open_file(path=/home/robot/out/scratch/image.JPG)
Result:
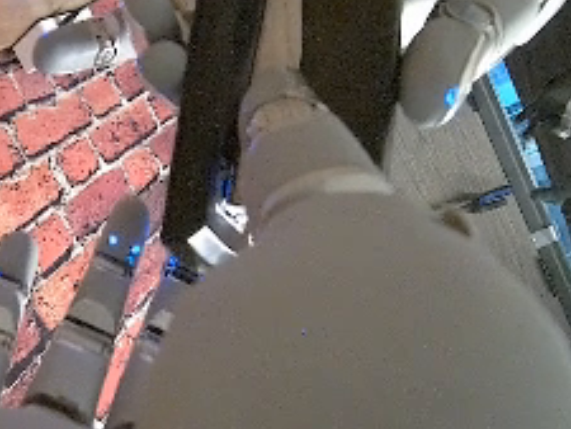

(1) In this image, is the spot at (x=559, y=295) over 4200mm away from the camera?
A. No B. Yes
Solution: A
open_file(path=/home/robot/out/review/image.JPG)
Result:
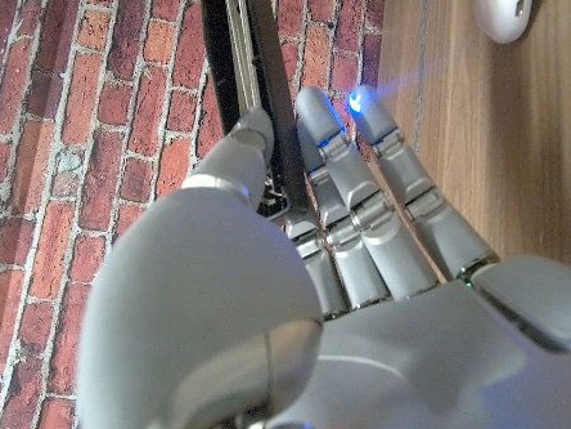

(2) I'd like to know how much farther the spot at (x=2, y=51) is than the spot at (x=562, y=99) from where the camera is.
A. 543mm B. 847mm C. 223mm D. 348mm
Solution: A
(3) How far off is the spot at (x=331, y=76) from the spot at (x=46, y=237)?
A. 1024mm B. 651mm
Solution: B
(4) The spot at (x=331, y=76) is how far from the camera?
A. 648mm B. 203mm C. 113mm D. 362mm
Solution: A
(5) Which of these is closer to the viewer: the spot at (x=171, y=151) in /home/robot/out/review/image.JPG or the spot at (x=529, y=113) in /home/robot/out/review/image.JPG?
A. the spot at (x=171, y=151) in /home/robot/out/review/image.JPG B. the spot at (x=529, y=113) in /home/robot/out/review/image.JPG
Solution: B
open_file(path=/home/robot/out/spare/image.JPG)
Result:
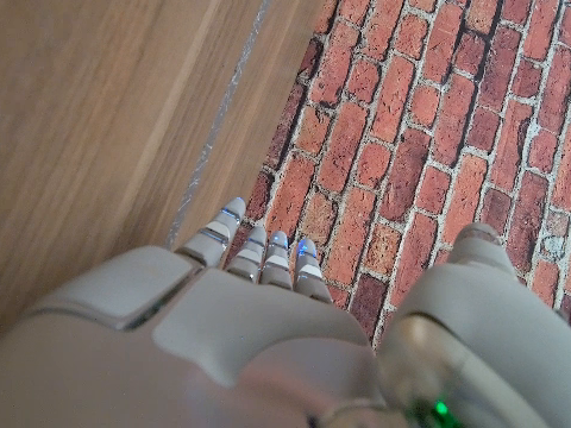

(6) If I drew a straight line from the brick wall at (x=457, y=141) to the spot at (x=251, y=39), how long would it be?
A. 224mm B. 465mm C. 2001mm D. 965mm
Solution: B
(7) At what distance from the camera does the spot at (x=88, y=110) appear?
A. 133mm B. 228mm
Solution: A
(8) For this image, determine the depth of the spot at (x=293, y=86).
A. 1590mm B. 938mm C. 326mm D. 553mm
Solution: D
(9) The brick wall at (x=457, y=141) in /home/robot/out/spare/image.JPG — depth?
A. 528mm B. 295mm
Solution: A
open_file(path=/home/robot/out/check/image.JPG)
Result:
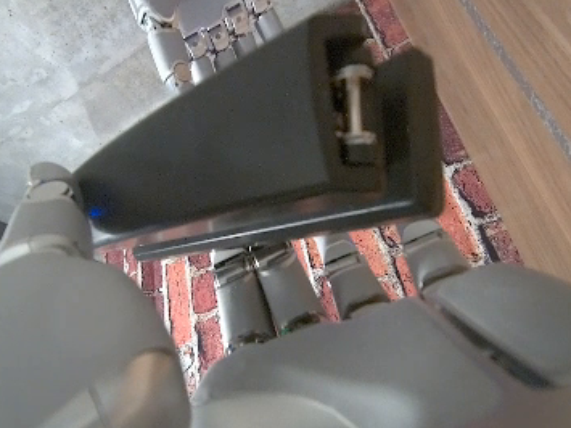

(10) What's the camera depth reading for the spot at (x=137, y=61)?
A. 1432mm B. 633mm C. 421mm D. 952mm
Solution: D
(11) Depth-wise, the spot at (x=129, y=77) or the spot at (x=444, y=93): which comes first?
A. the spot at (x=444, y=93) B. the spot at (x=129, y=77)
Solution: A
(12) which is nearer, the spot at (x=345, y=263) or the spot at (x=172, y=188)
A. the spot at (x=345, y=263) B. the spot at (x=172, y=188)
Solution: B
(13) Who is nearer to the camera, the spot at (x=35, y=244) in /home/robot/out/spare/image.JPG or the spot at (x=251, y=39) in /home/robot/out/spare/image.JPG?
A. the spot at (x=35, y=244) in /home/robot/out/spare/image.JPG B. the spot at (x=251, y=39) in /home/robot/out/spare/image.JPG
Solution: A
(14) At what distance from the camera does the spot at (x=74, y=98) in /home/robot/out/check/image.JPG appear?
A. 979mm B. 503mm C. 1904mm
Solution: A
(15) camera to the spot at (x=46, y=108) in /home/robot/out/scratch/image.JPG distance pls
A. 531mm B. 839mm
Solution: B
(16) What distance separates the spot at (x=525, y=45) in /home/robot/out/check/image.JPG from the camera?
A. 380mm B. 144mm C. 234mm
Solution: A
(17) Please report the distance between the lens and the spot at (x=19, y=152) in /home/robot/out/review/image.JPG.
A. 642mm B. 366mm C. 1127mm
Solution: A
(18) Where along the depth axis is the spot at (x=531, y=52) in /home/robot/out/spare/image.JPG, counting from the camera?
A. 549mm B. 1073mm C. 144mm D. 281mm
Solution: A
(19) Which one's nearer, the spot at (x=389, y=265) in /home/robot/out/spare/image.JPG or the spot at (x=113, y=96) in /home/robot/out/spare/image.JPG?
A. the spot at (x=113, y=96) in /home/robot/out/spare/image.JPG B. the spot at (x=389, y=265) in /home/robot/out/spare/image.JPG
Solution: A
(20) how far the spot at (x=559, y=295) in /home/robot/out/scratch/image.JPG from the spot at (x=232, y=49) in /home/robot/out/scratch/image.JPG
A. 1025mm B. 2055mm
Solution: B
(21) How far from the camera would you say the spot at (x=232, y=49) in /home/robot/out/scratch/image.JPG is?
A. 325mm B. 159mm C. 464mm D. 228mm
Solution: B
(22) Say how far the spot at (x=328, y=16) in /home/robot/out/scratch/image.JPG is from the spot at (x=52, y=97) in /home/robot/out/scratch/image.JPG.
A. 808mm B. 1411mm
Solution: A
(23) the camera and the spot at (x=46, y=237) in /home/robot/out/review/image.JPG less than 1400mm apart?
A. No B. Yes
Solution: B
